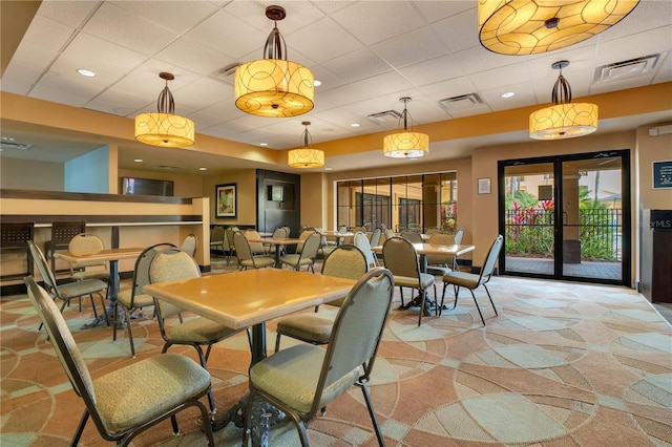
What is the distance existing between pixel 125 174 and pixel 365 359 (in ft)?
35.5

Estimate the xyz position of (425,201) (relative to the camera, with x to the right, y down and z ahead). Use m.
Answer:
(2.43, -0.58, 8.75)

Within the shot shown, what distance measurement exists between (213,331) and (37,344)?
2356 millimetres

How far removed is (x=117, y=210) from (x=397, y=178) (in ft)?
21.9

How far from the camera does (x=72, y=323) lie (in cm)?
361

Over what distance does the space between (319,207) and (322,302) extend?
28.6 ft

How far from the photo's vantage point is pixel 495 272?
6504 mm

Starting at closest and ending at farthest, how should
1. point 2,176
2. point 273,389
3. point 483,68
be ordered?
point 273,389, point 483,68, point 2,176

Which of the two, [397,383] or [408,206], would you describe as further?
[408,206]

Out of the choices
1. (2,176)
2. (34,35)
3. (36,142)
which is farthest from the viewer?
(2,176)

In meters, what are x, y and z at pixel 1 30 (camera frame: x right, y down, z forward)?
(-3.21, -1.85, 3.10)

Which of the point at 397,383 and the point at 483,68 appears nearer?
the point at 397,383

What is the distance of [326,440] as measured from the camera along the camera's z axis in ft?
5.64

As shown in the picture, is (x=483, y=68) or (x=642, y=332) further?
(x=483, y=68)

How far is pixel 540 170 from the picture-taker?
20.5 ft

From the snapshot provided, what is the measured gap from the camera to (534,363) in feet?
8.48

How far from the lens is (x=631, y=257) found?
5.37 metres

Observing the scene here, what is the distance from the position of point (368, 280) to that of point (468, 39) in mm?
3188

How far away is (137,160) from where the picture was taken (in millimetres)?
8188

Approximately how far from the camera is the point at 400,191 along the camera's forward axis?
921 centimetres

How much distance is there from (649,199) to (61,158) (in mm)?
12445

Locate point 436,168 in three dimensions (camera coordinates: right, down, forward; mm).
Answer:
(2601, -1430, 8383)

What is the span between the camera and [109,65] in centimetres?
379
